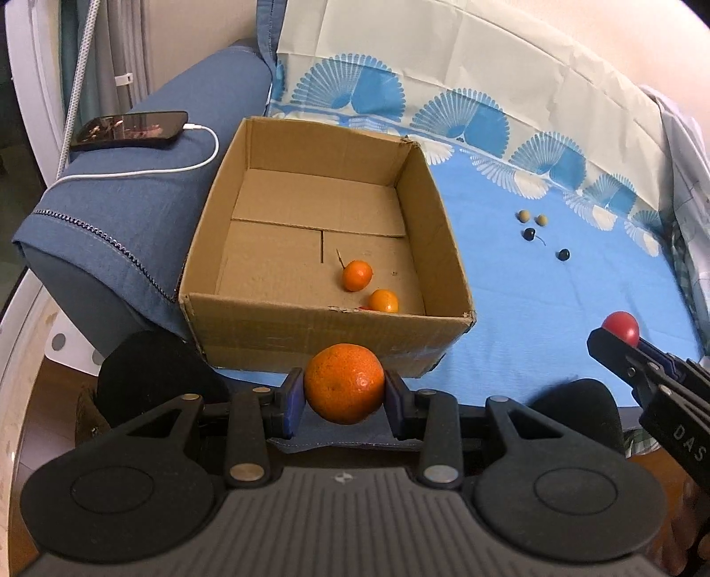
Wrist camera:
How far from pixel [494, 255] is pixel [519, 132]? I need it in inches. It comes to 17.4 inches.
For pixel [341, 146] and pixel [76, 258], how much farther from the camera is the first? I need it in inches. My estimate is 10.8 inches.
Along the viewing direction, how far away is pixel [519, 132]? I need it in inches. Maybe 28.4 inches.
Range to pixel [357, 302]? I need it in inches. Approximately 16.5 inches.
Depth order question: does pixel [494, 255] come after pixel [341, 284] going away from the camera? Yes.
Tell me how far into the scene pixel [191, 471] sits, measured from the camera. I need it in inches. Looks like 2.2 inches.
